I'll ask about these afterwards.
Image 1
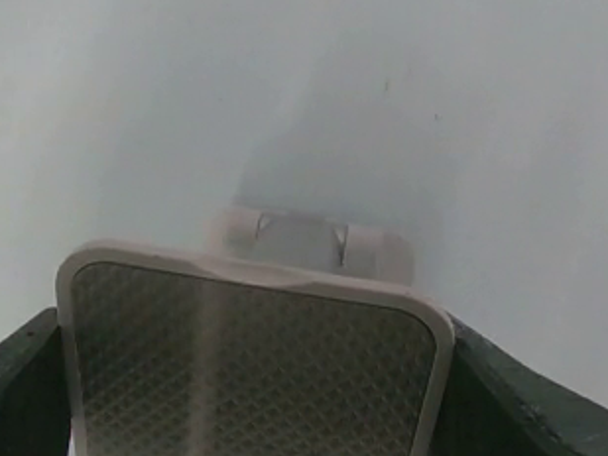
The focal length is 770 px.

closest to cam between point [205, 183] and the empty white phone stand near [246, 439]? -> The empty white phone stand near [246, 439].
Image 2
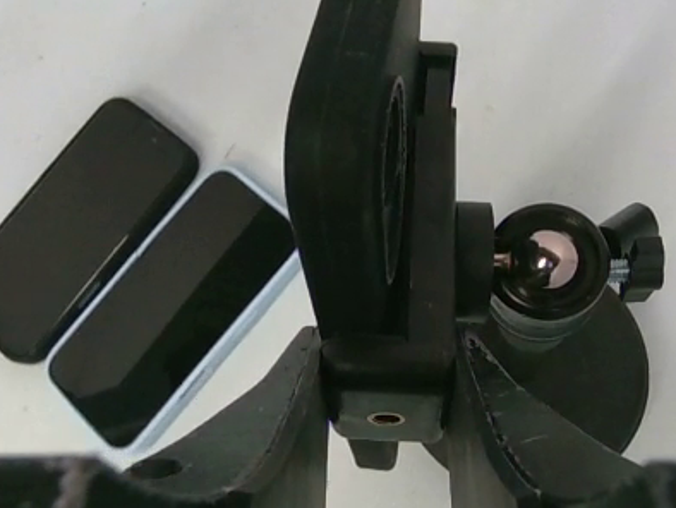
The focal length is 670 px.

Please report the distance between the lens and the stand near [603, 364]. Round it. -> 28 centimeters.
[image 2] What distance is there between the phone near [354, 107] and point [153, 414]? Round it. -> 29 centimeters.
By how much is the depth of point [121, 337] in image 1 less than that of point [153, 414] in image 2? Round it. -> 22 centimeters.
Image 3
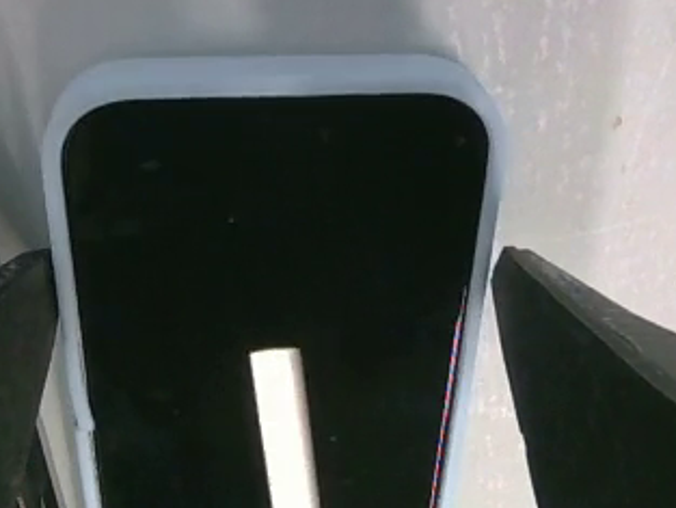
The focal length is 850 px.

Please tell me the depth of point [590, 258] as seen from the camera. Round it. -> 17 centimeters.
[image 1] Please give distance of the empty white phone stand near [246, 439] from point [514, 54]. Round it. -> 19 centimeters.
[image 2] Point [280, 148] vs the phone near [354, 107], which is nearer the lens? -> The phone near [354, 107].
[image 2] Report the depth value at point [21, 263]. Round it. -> 39 centimeters.
